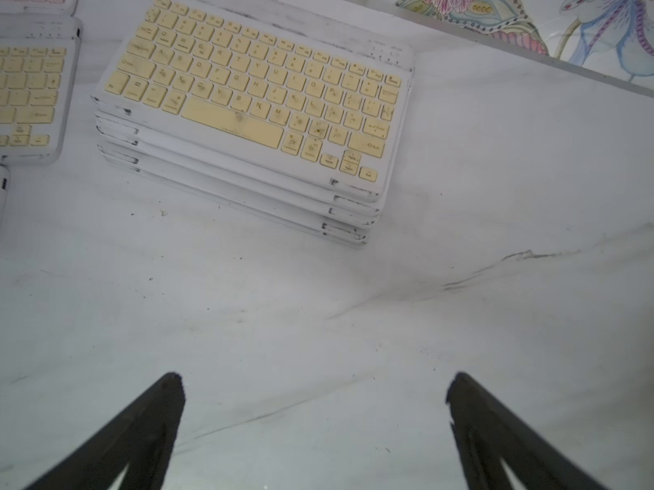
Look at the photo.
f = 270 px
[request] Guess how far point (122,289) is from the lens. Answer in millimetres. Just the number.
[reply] 214
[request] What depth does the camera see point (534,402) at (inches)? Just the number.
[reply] 9
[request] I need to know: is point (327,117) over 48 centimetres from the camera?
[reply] No
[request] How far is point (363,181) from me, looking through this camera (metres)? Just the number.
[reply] 0.22
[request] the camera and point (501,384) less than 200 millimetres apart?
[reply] No
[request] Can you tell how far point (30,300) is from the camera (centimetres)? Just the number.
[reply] 20
